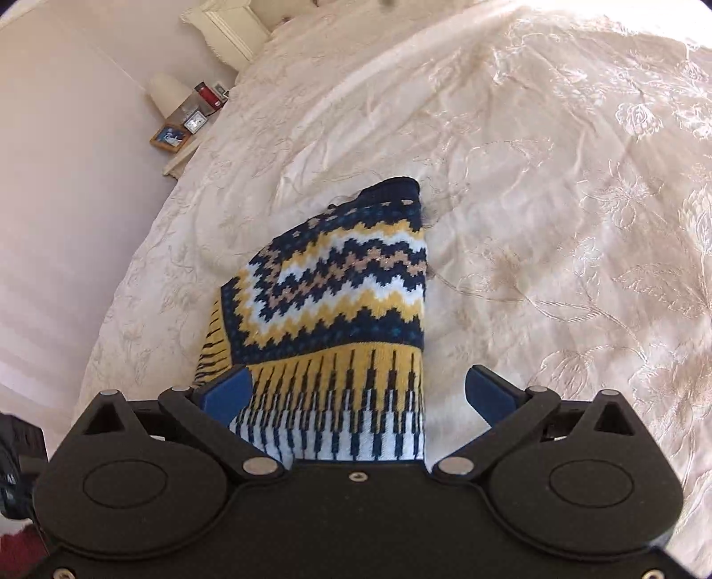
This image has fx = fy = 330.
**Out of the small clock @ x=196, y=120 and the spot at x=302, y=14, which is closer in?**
The spot at x=302, y=14.

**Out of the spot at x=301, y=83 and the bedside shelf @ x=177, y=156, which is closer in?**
The spot at x=301, y=83.

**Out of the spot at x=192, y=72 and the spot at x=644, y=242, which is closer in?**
The spot at x=644, y=242.

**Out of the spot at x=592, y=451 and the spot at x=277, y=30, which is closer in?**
The spot at x=592, y=451.

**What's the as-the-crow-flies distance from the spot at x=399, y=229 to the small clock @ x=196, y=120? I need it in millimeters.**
1604mm.

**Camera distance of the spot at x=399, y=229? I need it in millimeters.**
245mm.

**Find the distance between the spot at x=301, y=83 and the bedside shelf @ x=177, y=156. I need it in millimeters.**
1046mm.

